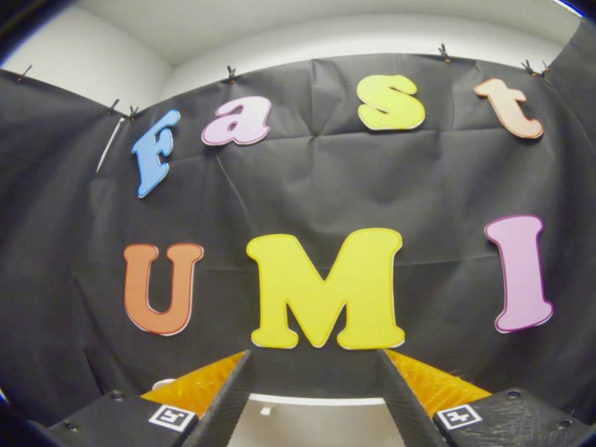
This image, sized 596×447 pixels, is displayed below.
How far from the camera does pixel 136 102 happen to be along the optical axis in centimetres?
124.8

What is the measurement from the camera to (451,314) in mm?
428

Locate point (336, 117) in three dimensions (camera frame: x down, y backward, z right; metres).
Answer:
(-0.333, -0.637, 0.099)

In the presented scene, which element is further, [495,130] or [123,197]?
[123,197]

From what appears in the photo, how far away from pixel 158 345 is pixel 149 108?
42.91 inches

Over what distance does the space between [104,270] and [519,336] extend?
1220 mm

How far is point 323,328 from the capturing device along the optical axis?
1.640ft

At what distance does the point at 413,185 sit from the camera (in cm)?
53.4

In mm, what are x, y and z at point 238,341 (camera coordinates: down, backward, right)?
(316, -539, -148)

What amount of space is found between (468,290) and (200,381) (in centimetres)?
52.9

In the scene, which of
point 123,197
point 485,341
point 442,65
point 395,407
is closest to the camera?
point 395,407

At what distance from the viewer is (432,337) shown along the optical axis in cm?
42.8

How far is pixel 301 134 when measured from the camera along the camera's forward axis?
2.139ft

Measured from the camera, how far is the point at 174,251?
63.3 centimetres

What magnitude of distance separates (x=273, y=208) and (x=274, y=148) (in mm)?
195

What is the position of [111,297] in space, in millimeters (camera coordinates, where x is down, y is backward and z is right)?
(260, -644, -629)

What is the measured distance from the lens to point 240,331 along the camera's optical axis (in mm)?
545

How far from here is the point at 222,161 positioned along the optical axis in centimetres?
67.9

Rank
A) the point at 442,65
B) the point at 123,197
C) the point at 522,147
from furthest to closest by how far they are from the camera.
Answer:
the point at 123,197 → the point at 442,65 → the point at 522,147

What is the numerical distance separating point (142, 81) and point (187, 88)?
1.292 ft

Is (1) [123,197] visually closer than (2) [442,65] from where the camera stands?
No

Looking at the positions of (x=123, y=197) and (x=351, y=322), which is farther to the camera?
(x=123, y=197)

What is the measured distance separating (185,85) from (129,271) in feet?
4.98
